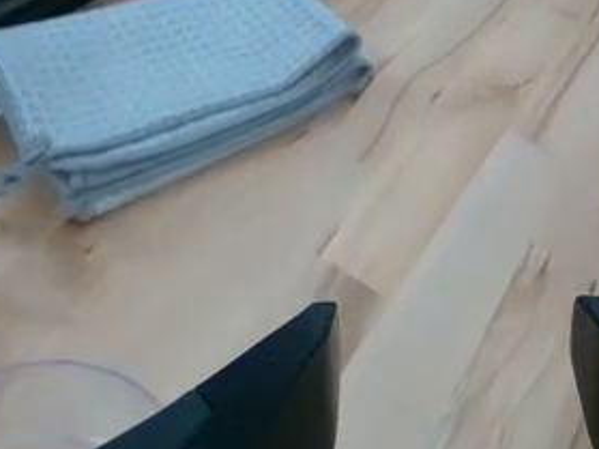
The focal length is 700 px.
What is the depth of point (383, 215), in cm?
34.4
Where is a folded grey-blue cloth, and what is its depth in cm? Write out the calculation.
Pixel: (153, 78)
Opposite edges: (10, 131), (360, 47)
Size in pixels = sqrt((360 - 10)**2 + (131 - 47)**2) = 360 px
Physical size ~ 17.0 cm
Distance from the camera = focal length * physical size / size in pixels = 700 * 17.0 / 360 = 33.1 cm
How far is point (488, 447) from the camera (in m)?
0.285
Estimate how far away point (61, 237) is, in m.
0.289
